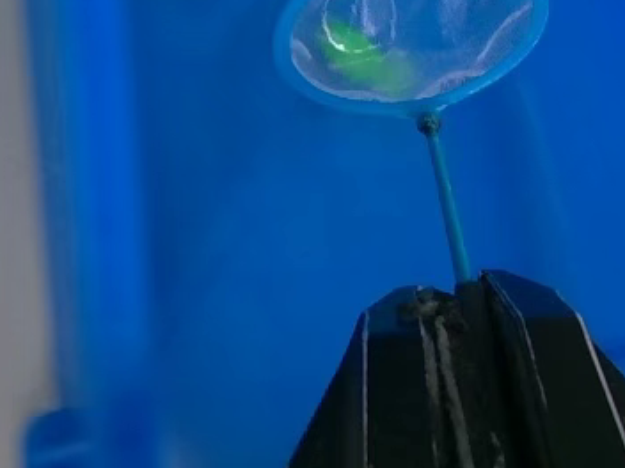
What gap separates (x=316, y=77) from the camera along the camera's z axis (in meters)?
0.20

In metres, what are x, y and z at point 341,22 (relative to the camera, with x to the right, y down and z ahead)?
(0.009, -0.060, 0.200)

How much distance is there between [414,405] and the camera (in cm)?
6.2

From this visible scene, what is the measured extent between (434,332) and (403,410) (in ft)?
0.04

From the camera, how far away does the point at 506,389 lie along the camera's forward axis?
0.07 meters

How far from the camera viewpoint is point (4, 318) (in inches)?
7.08

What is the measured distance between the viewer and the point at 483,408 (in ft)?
0.22

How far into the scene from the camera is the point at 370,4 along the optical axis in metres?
0.20

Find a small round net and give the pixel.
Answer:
(412, 22)

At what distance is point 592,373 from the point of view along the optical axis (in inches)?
2.48

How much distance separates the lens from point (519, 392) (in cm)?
6.4

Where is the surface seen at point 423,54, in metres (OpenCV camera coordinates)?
(0.031, -0.051, 0.195)
